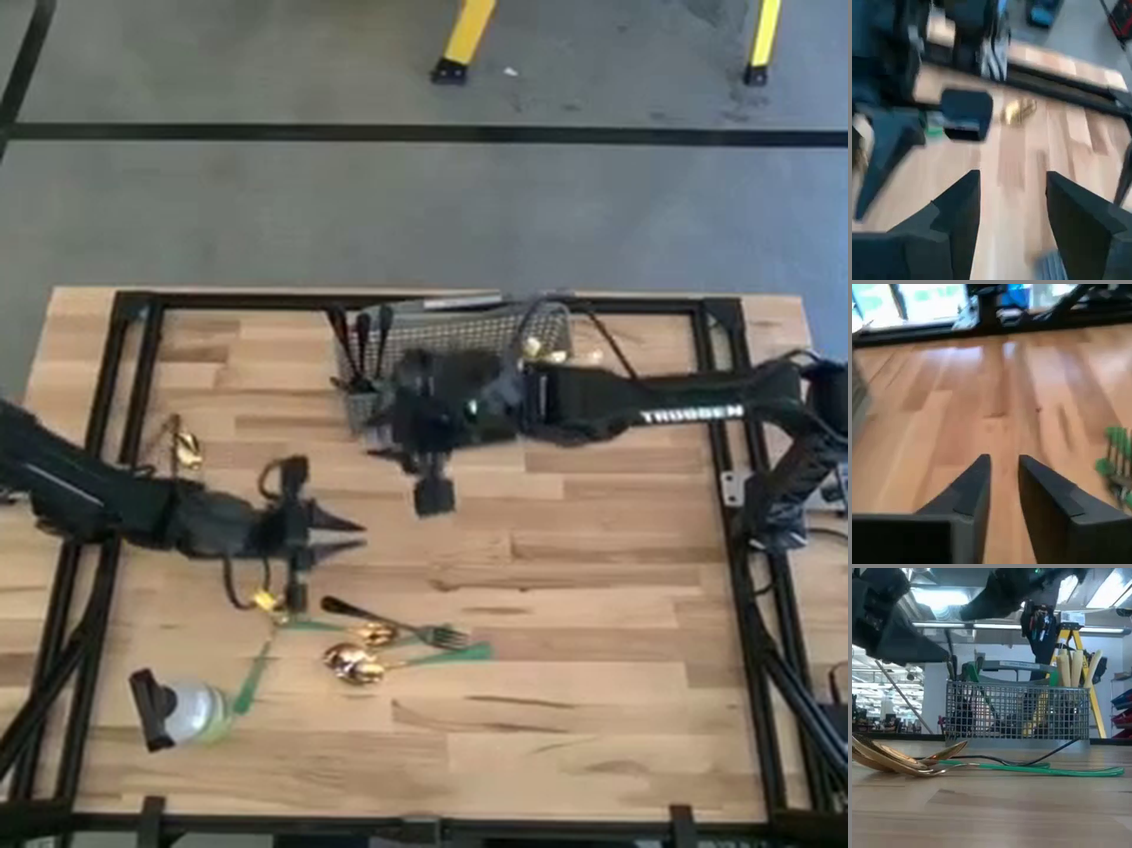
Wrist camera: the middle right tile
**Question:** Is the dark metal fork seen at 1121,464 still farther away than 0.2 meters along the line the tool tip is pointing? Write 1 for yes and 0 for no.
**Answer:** 0

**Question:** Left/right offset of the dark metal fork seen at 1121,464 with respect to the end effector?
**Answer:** right by 0.131 meters

